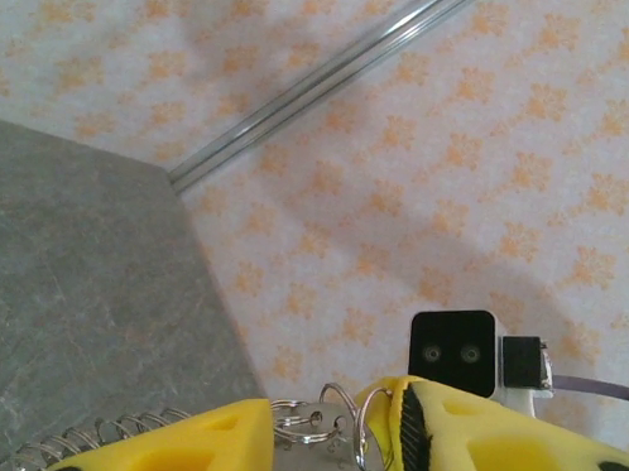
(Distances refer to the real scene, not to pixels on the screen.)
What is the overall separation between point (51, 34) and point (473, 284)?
55.7 cm

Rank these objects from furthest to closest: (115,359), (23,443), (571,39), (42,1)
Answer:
(571,39)
(115,359)
(42,1)
(23,443)

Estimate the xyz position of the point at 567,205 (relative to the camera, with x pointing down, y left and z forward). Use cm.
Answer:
(-3.8, -32.1, 61.5)

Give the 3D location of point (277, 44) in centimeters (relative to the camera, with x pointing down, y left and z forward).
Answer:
(-24.7, 4.8, 64.0)

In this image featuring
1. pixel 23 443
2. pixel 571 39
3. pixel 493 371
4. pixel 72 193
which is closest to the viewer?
pixel 493 371

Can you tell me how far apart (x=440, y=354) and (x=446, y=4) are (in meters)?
0.60

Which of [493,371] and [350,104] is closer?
[493,371]

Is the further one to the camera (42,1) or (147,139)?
(147,139)

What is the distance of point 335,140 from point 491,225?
257 millimetres

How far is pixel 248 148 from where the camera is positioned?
0.79 m

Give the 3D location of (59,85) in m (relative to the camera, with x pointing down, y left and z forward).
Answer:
(-0.162, 0.274, 0.538)

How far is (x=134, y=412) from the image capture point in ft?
1.63

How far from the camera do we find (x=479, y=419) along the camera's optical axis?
0.246 ft

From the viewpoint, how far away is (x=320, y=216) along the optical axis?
2.432 feet

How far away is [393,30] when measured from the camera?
0.69 meters

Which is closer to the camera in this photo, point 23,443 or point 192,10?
point 23,443

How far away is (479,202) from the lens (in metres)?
0.66

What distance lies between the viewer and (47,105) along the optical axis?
1.826 feet

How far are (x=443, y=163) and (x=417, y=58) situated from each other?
0.16 meters

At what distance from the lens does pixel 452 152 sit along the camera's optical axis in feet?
2.21

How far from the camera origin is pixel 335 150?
2.423ft

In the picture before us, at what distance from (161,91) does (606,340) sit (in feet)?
2.06
